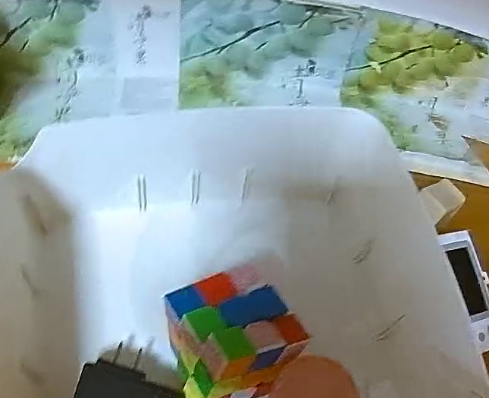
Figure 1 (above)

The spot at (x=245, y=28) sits 399 mm from the camera.
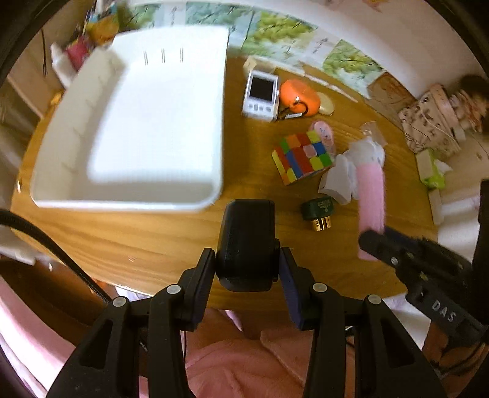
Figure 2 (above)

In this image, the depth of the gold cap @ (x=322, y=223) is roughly 236 mm.
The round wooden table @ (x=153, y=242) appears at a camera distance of 215 mm.
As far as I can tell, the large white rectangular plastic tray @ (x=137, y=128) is 236 mm from the camera.
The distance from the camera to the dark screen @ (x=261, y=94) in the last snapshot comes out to 262 mm.
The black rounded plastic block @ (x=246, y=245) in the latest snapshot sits 107 mm from the camera.
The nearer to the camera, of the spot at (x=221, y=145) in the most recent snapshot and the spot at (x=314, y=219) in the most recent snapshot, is the spot at (x=221, y=145) in the most recent snapshot.
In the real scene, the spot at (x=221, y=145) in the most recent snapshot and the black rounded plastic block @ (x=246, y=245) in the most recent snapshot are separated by 98 mm, point to point.
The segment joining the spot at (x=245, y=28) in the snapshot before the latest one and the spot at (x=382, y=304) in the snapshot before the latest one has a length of 256 mm.
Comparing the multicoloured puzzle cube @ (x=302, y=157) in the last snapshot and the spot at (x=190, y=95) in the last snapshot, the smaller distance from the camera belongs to the multicoloured puzzle cube @ (x=302, y=157) in the last snapshot.
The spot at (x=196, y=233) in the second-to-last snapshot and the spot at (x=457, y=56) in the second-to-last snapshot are 321 mm apart.
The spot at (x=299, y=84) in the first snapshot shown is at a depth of 449 mm.
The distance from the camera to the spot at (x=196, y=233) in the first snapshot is 327 mm.
